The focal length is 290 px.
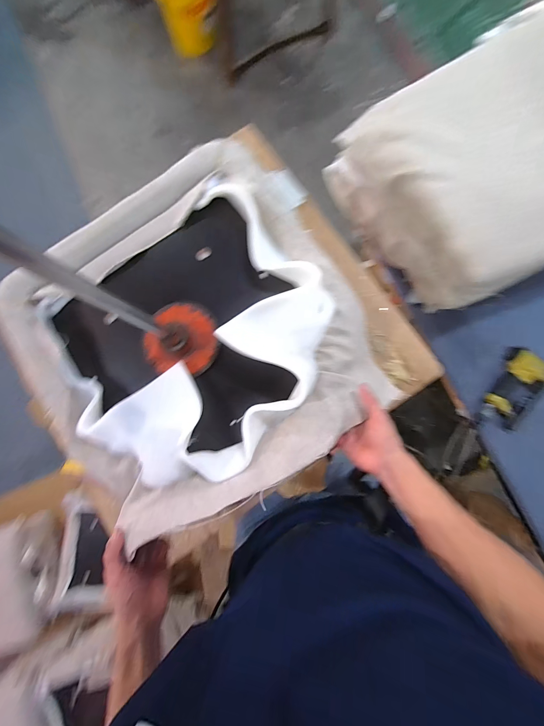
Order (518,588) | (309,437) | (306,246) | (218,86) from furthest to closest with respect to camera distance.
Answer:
(218,86) → (306,246) → (309,437) → (518,588)

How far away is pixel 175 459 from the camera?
1.469ft

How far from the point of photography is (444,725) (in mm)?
185

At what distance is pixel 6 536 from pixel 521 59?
2427 millimetres

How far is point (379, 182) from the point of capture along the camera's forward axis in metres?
0.683

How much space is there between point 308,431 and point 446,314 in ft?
2.035

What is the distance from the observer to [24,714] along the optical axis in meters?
0.984

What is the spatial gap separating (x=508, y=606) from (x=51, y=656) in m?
1.617

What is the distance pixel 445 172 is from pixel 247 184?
395 mm

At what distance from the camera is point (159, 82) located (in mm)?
1613

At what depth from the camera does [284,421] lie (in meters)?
0.494

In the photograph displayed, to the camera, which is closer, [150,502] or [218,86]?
[150,502]

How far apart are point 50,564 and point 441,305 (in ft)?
6.293

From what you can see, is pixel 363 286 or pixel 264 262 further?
pixel 363 286

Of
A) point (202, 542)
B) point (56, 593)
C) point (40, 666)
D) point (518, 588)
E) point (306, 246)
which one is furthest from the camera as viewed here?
point (56, 593)

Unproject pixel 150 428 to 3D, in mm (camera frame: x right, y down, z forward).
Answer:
(-215, 114, 505)

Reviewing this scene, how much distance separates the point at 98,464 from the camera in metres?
0.487

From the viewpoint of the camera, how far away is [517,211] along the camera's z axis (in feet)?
1.871

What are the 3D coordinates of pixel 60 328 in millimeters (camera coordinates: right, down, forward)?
(-416, -68, 551)

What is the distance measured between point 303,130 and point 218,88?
58.3 cm

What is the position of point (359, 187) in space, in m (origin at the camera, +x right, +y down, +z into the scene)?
(0.223, -0.456, 0.750)

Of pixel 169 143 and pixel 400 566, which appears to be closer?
pixel 400 566

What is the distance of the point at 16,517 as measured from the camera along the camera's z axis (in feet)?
4.666
